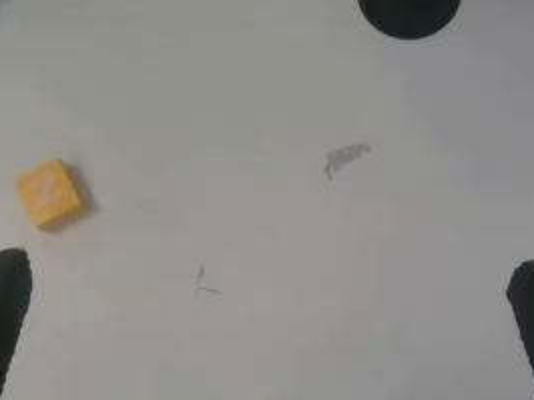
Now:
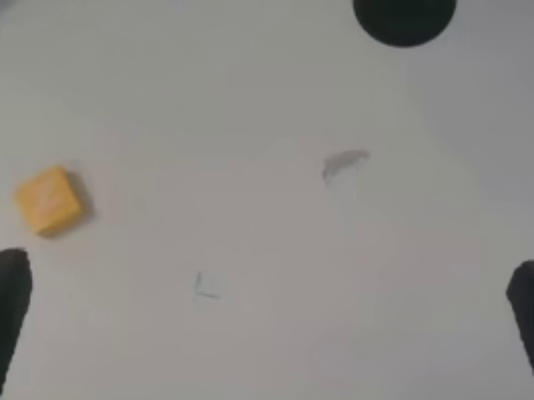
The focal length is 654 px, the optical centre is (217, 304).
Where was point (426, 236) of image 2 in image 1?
[429, 232]
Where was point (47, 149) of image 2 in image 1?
[47, 143]
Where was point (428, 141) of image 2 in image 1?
[432, 136]
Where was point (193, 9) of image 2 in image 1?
[195, 1]
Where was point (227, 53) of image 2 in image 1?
[229, 46]
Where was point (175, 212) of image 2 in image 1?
[176, 206]
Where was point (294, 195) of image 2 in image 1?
[295, 191]
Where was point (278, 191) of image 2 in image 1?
[279, 186]
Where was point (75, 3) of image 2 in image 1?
out of view
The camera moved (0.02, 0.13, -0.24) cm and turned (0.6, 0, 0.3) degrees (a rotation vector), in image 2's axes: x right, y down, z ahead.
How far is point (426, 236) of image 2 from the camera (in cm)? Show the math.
In image 1: (429, 232)
Lens distortion: small
Without the rotation = (429, 232) rotated by (-0.6, 0, -0.3) degrees = (428, 238)
Parallax in x = 428 - 426 = 2 px, too small to triangulate
Estimated depth ~ 36.5 cm
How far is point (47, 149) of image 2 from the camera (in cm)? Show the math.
In image 1: (47, 143)
Lens distortion: small
Without the rotation = (47, 143) rotated by (-0.6, 0, -0.3) degrees = (47, 151)
Parallax in y = 151 - 149 = 2 px, too small to triangulate
Estimated depth ~ 38.3 cm
